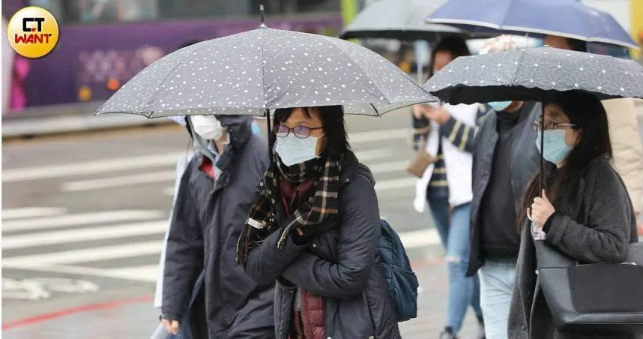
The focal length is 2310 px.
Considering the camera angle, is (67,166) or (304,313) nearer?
(304,313)

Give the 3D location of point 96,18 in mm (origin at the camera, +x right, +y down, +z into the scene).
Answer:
(-4209, -2822, 43125)

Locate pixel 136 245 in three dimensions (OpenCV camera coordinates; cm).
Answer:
(-185, 76, 2303)

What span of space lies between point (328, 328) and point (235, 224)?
221 centimetres

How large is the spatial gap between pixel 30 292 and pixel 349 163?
37.4ft

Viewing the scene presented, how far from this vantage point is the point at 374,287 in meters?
8.18

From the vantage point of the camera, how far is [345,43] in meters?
8.21

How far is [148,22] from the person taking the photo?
4437 centimetres

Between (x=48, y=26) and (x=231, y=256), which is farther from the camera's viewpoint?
(x=48, y=26)

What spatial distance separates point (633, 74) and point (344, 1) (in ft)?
131

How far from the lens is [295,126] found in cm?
834

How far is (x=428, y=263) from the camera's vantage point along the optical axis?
784 inches

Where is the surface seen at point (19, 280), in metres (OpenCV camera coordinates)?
(-2.65, 0.98, 20.30)

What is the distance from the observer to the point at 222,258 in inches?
409

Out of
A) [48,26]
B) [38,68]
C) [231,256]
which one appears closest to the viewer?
[231,256]

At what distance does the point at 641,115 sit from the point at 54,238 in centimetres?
2096

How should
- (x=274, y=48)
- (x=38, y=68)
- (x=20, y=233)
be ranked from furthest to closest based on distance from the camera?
(x=38, y=68), (x=20, y=233), (x=274, y=48)

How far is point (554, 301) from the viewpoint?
8.23 metres

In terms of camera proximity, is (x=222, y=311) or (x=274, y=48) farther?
(x=222, y=311)

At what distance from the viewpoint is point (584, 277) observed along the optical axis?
27.1 ft

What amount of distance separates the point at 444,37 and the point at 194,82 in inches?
283

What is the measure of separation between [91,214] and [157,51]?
57.8 ft

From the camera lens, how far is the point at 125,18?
43.8 metres
